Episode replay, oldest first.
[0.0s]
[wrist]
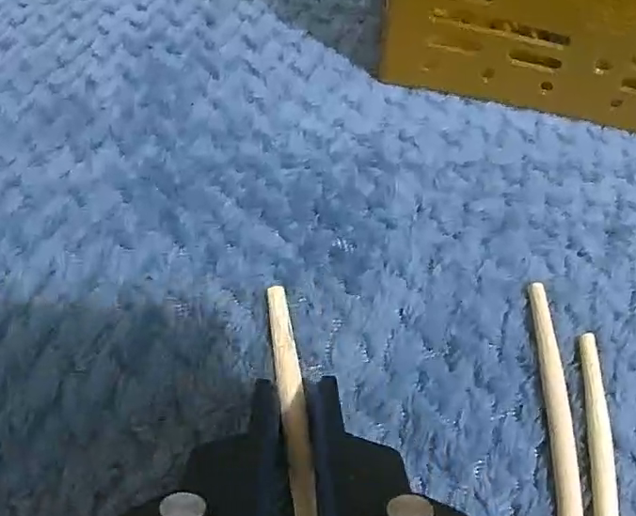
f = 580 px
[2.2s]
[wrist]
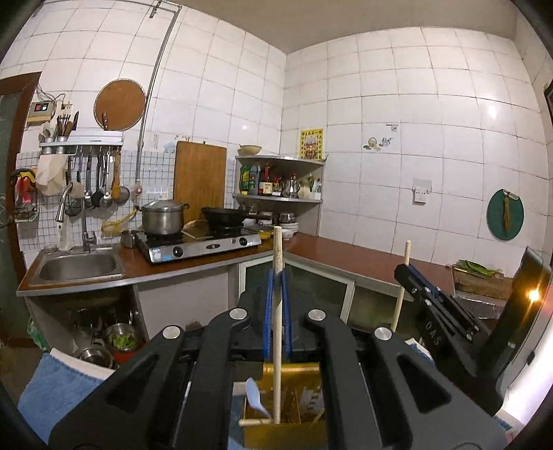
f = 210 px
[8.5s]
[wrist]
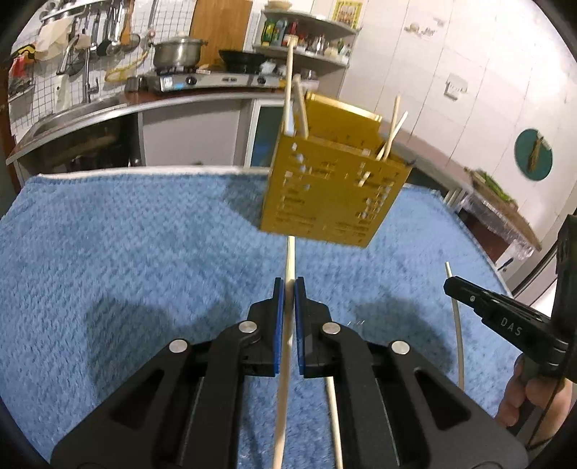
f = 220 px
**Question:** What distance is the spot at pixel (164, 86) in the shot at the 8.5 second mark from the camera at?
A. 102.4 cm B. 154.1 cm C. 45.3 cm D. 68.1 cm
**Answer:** D

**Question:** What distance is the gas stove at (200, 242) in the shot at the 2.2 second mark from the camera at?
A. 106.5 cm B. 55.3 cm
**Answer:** A

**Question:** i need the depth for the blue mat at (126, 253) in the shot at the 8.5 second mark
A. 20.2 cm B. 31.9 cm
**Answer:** A

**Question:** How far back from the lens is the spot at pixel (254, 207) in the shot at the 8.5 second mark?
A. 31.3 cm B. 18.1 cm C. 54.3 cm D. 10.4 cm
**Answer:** A

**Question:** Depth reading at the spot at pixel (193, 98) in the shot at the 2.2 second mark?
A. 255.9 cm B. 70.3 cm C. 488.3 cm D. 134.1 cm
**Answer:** D

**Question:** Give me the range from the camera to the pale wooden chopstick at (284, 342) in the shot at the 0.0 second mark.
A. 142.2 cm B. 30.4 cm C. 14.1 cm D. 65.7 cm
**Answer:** C

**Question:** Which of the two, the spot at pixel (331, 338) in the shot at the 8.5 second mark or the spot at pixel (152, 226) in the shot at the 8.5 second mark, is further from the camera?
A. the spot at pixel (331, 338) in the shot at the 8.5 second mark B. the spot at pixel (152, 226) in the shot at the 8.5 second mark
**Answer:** B

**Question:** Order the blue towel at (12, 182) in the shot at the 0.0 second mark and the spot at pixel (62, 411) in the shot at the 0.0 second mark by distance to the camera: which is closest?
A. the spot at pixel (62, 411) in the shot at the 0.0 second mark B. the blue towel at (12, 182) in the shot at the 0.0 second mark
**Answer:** A

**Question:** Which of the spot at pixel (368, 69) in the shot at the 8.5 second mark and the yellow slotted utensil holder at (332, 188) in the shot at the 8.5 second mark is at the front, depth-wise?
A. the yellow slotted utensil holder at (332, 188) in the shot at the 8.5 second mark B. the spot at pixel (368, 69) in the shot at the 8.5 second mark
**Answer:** A

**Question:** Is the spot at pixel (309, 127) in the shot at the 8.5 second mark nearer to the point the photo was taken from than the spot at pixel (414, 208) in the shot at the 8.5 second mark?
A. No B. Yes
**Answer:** B

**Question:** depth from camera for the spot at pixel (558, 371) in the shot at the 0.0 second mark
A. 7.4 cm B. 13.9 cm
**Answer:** B

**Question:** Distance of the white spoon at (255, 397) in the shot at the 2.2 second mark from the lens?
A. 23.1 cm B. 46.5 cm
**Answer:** A

